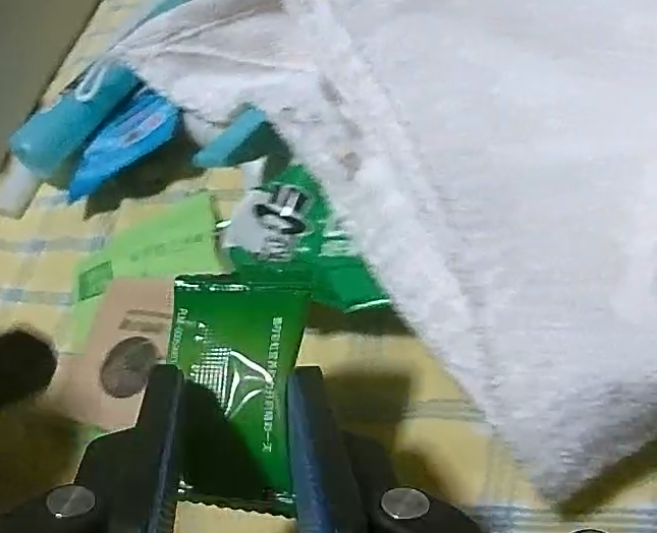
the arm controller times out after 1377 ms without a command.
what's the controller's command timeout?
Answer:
the command timeout is 1377 ms.
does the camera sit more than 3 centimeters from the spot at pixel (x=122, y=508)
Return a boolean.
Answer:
true
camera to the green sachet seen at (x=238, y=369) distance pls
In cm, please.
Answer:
13 centimeters
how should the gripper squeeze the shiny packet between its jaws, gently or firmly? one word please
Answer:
gently
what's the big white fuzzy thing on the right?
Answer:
it looks like a white towel.
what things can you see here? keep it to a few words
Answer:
packets, a white towel, paper cards, checked cloth
